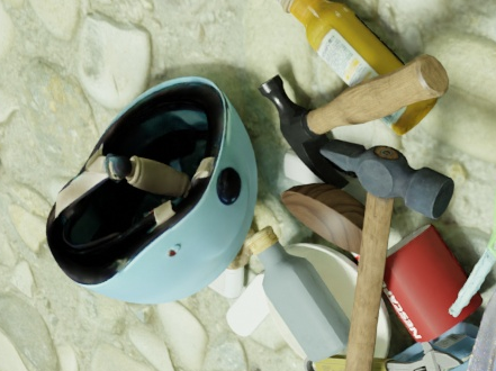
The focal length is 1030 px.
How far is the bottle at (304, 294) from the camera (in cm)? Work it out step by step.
Endpoints: (258, 231), (338, 354)
Actual size ≈ 16.7 cm
Size in pixels = sqrt((338 - 258)^2 + (354 - 231)^2) = 147 px
Depth = focal length * actual size / size in pixels = 1030 * 16.7 / 147 = 117.0 cm
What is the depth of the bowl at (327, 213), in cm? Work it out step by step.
Endpoints: (281, 194), (360, 249)
Actual size ≈ 10.1 cm
Size in pixels = sqrt((360 - 281)^2 + (249 - 194)^2) = 96 px
Depth = focal length * actual size / size in pixels = 1030 * 10.1 / 96 = 108.4 cm
